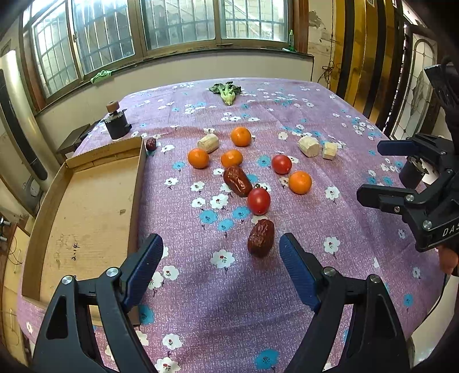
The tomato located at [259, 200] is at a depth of 20.4 cm.
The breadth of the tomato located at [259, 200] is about 2.9 cm.
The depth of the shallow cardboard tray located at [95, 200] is 24.1 cm.
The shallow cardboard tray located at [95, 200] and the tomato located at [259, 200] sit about 25.9 cm from each other.
